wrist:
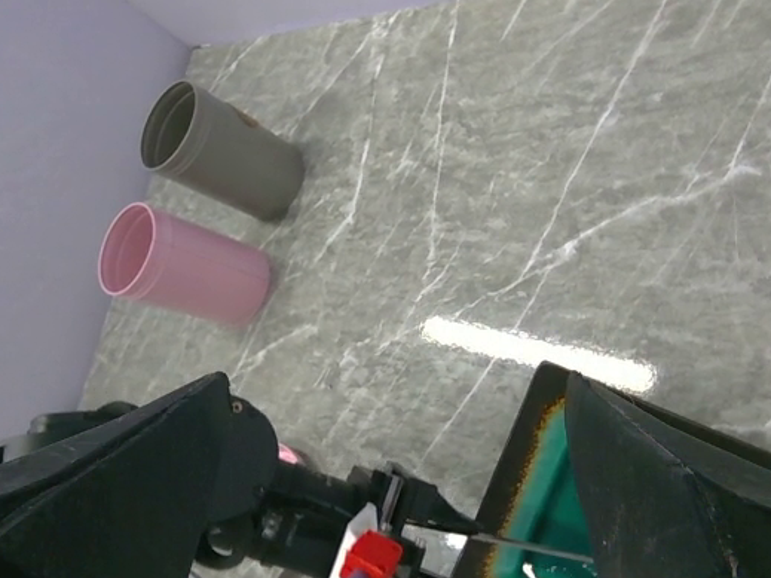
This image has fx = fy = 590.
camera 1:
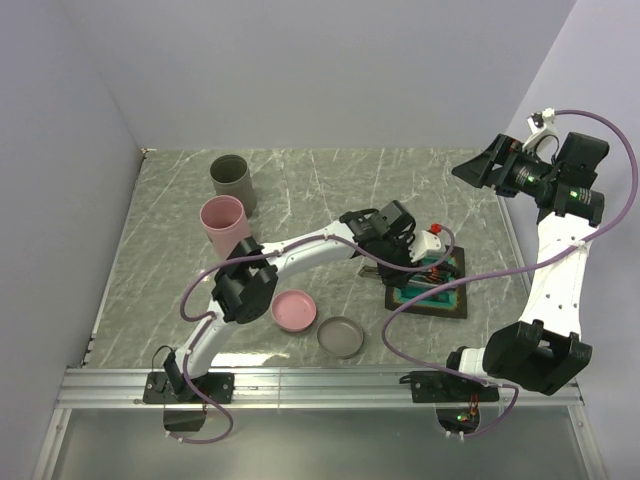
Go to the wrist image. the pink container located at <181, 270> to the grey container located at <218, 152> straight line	0.135 metres
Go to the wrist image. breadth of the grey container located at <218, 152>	0.103 metres
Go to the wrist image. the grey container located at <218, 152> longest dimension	0.187 metres
